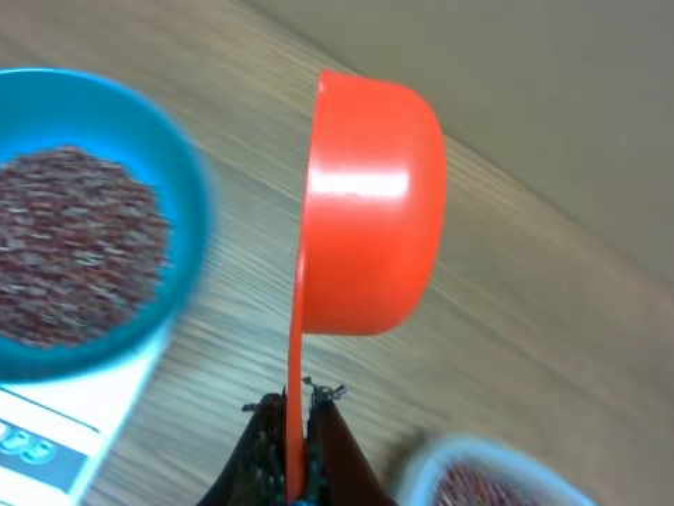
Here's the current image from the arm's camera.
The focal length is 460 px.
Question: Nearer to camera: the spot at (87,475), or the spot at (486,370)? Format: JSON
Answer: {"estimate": "spot at (87,475)"}

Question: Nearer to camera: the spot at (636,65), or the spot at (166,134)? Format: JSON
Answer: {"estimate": "spot at (166,134)"}

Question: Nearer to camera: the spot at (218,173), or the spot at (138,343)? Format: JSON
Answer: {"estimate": "spot at (138,343)"}

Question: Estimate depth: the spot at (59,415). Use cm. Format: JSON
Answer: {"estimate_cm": 26.4}

